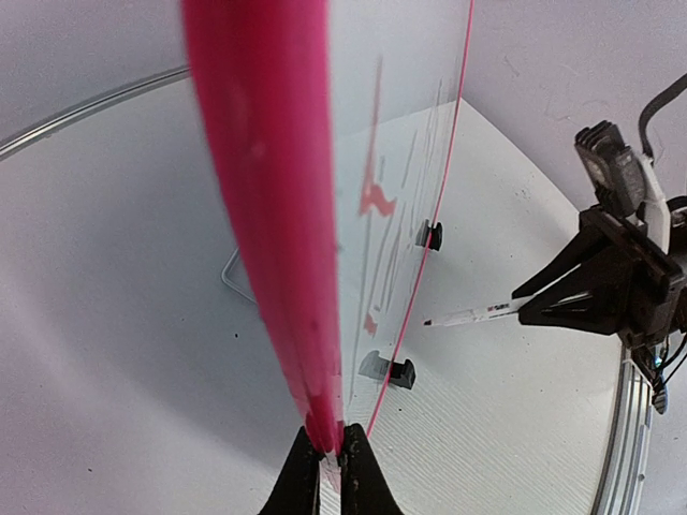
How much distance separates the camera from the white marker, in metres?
0.220
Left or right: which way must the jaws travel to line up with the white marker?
right
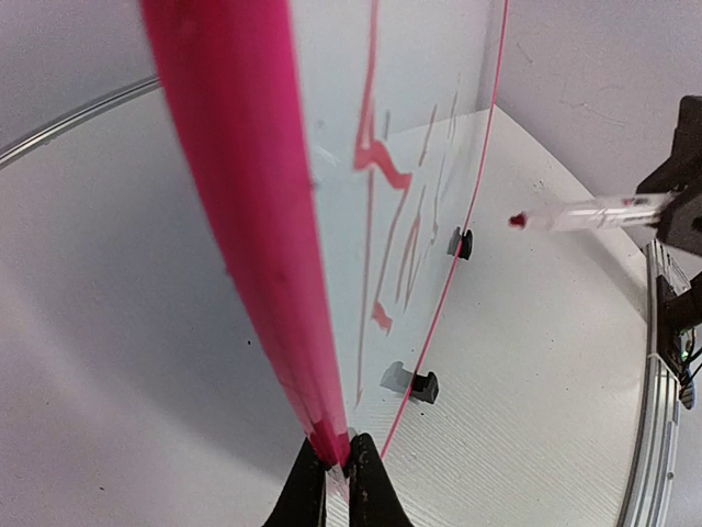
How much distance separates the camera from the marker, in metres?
0.103
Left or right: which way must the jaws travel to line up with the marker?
right
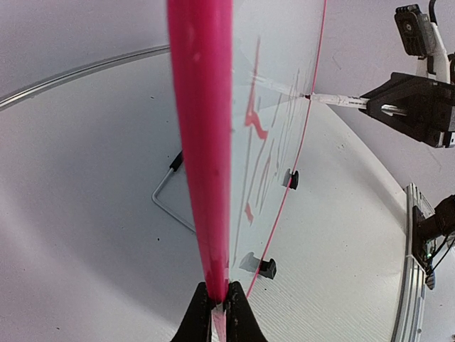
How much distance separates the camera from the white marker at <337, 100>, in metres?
0.200
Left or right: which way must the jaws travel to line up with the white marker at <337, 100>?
right
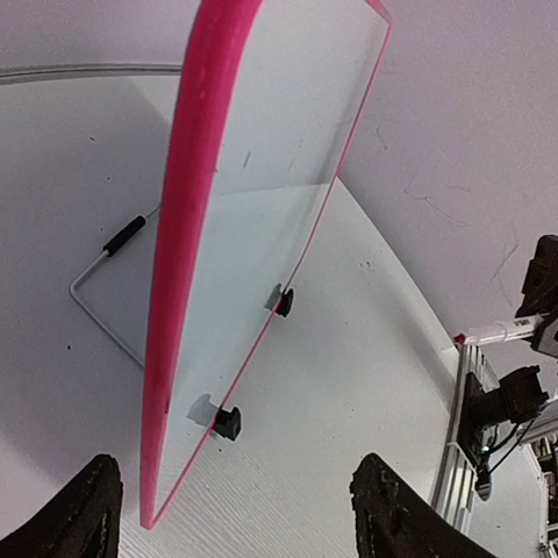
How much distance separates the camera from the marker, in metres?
0.157
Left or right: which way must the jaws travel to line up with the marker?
right
